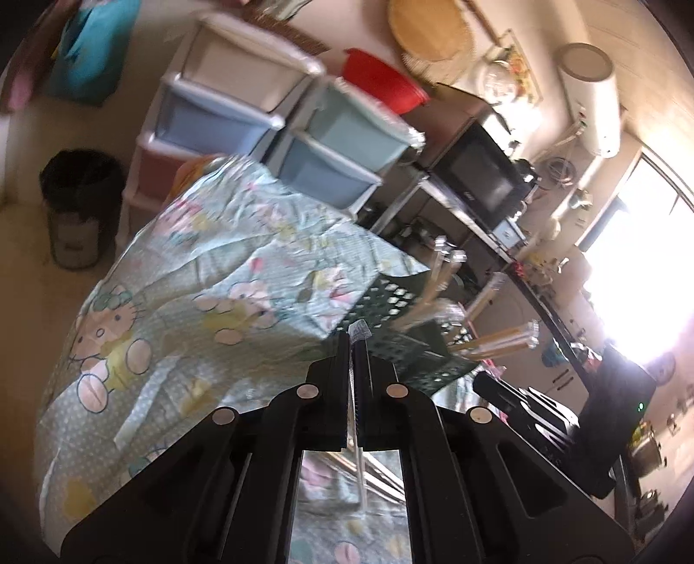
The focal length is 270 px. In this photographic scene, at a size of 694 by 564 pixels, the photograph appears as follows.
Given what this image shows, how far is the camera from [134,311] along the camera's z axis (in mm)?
193

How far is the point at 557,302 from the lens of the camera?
1.64 metres

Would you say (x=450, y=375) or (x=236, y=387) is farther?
(x=450, y=375)

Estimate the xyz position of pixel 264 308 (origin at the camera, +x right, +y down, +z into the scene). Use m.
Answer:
(-0.095, 0.037, 0.303)

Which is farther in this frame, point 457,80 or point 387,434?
point 457,80

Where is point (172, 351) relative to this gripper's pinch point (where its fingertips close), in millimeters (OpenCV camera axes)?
(-157, 33, 68)

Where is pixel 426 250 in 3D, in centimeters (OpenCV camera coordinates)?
(35.2, -11.5, 113.3)

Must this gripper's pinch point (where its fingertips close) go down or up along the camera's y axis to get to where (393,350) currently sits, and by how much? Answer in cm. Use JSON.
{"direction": "down", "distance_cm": 4.1}

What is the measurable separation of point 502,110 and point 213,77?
55.53 inches

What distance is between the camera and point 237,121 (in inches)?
20.01

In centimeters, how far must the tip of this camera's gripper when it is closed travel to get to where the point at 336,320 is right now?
24.2

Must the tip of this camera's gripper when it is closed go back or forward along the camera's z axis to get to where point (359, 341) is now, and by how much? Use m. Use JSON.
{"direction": "back", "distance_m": 0.021}

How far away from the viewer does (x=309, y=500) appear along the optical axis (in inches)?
6.71

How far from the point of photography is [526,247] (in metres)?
1.74

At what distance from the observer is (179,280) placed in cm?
25.2

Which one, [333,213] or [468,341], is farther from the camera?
[333,213]

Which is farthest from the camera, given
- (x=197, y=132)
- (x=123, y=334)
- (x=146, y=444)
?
(x=197, y=132)

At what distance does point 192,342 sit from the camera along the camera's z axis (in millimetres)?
218

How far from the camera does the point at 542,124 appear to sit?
3.983 feet

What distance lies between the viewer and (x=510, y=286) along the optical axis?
1535 millimetres

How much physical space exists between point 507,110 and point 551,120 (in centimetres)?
56.7

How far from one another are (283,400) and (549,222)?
7.251ft

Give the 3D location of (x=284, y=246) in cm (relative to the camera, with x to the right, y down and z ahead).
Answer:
(-10.1, -5.0, 43.3)

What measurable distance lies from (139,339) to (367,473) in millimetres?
256

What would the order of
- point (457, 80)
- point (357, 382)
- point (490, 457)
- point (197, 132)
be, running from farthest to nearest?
point (457, 80) → point (197, 132) → point (357, 382) → point (490, 457)

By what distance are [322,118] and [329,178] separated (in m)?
0.18

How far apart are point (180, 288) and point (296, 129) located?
1.794 ft
